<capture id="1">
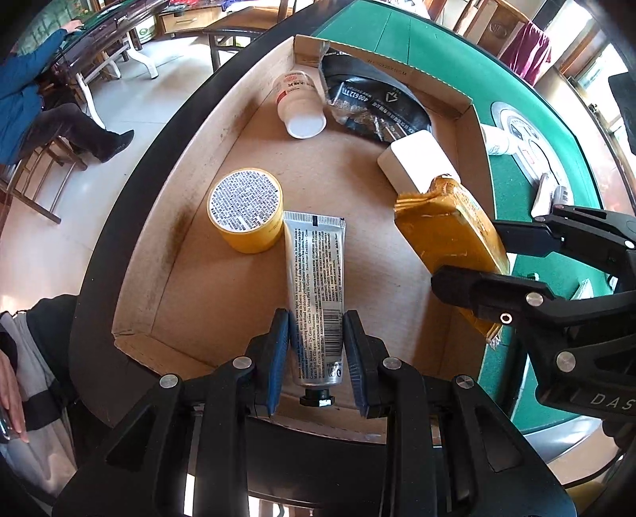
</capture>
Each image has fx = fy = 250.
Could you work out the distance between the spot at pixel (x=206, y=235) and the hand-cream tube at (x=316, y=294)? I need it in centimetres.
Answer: Somewhere around 8.6 cm.
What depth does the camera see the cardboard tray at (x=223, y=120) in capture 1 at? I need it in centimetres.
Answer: The cardboard tray at (x=223, y=120) in capture 1 sits about 14.3 cm away.
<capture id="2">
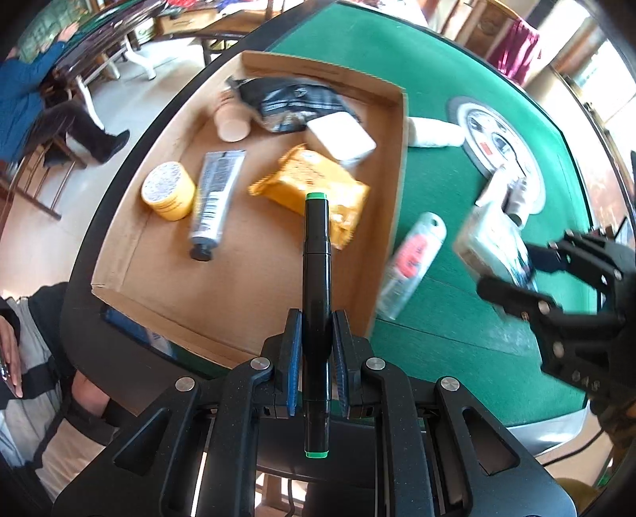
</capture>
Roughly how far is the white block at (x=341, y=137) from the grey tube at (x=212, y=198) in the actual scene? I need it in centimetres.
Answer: Estimated: 12.2 cm.
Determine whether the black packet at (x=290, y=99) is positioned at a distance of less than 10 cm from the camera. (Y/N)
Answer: N
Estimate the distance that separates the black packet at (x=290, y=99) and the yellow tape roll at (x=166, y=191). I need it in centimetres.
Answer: That's roughly 13.3 cm.
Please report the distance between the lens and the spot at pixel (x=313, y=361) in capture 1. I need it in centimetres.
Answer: Roughly 11.3 cm.
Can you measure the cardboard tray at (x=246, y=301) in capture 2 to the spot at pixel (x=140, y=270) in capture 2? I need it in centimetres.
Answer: Approximately 10.1 cm.
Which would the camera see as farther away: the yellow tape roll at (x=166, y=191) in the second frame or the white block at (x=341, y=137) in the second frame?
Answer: The white block sits farther back.
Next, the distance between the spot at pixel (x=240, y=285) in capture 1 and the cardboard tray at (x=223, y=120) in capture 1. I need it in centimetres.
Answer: I get 11.8 cm.
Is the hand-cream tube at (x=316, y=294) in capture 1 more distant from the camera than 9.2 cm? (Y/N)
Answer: Y
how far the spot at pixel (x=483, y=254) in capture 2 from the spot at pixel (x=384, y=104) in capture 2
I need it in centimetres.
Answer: Around 22.5 cm, point to point.
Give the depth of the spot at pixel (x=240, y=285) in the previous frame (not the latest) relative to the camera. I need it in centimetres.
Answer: Around 14.4 cm.
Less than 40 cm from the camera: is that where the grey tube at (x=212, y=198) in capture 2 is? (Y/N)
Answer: Y
